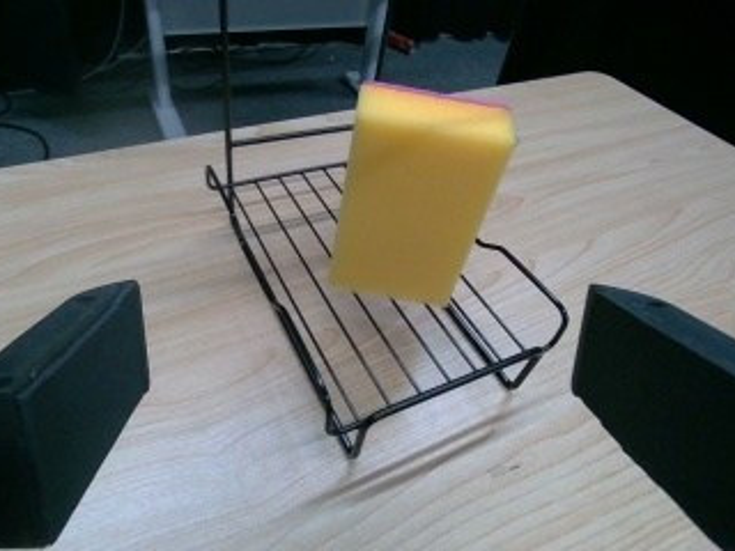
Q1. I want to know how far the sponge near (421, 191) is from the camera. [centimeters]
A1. 23 cm

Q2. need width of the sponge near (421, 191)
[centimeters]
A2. 7 cm

